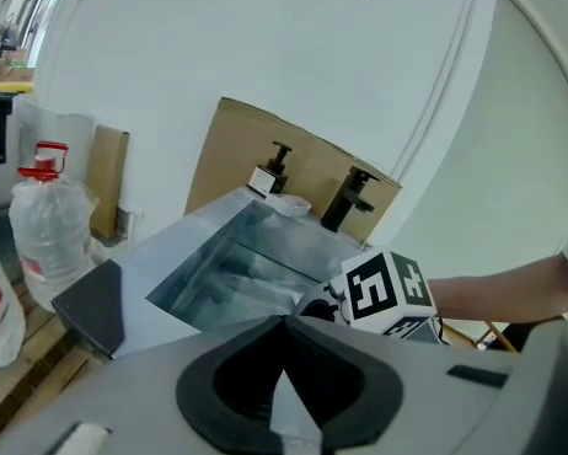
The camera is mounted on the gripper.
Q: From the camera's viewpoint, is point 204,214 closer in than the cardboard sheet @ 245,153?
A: yes
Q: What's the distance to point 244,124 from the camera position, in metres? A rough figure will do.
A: 0.50 m.
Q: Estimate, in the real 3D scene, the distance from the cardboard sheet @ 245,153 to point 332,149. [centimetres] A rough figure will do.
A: It comes to 26 cm.
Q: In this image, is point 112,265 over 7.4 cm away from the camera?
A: yes
